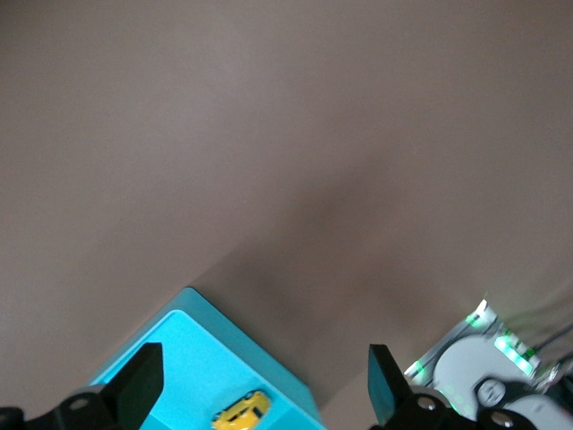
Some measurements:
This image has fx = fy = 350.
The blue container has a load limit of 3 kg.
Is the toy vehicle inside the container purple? No, it's yellow.
From where this photo was taken, how far away is the spot at <450, 146>? 0.565 meters.
Check whether the distance from the camera to the car at <241, 411> is below 0.9 meters. Answer yes or no. Yes.
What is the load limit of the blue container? The load limit of the blue container is 3 kg.
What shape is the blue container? Rectangular, with slightly rounded corners.
Distance, the spot at <450, 146> to the spot at <388, 394>? 0.534 meters.
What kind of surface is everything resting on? A plain, brownish-grey surface.
delta depth the spot at <485, 55> vs the spot at <17, 416>? 0.443 meters.
